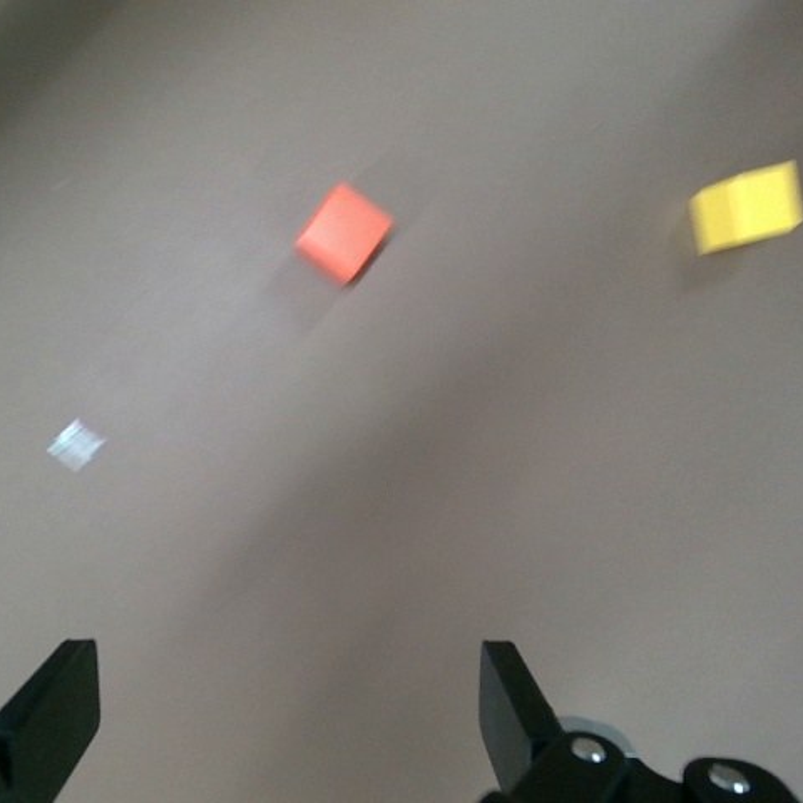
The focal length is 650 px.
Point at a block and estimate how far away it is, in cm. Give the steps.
Location: (756, 204)
Edges: (738, 173), (755, 242)
Size in pixels = sqrt((755 - 738)^2 + (242 - 173)^2) = 71 px
Actual size ≈ 5.5 cm
Depth = focal length * actual size / size in pixels = 650 * 5.5 / 71 = 50.4 cm
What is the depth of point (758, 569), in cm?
57.6
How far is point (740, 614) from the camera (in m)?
0.578
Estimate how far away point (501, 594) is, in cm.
55.4
